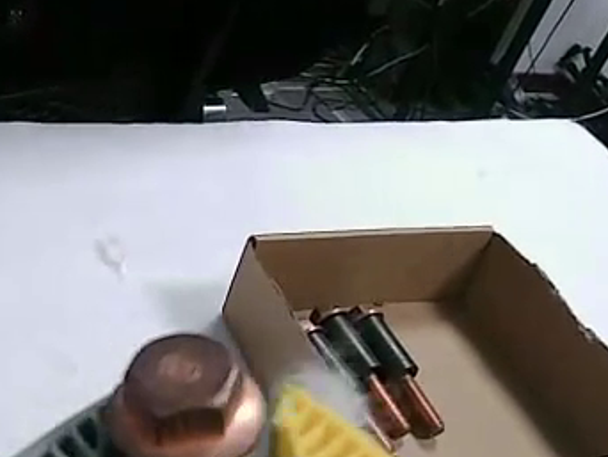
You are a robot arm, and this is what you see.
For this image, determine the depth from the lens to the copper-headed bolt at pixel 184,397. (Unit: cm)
Approx. 10.1 cm
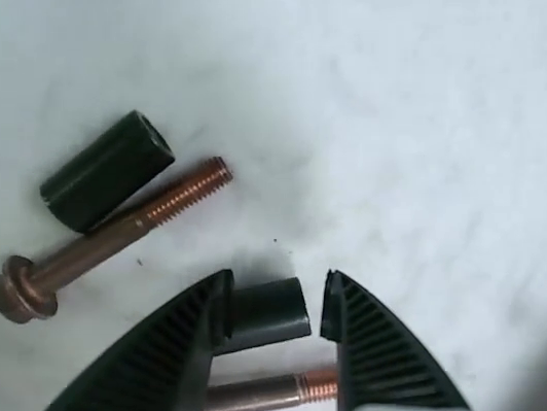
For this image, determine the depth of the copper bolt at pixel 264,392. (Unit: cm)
Approx. 13.7 cm
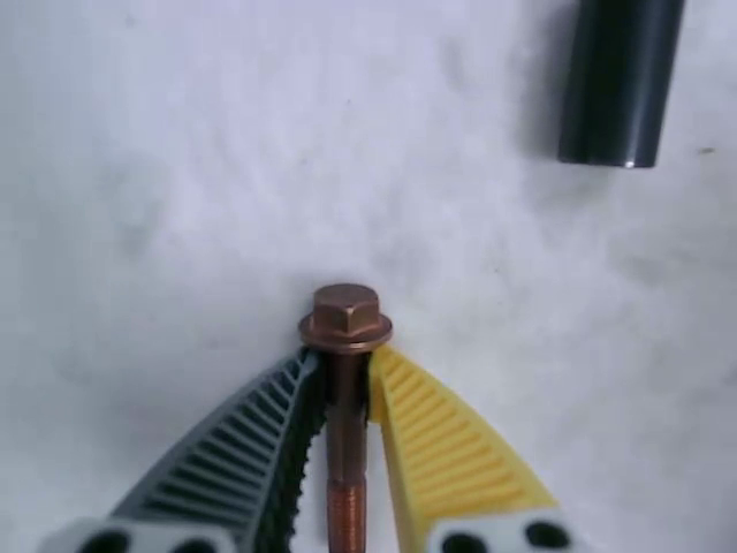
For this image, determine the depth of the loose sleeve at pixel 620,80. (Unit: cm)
Approx. 9.4 cm
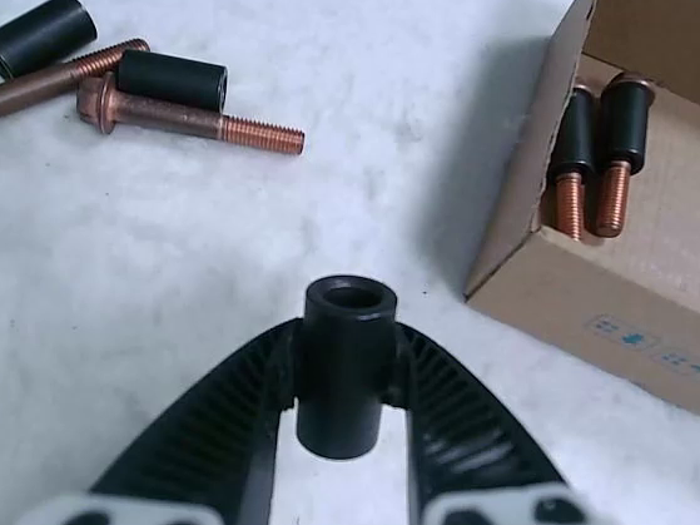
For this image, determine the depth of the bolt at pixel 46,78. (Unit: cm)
Approx. 18.9 cm
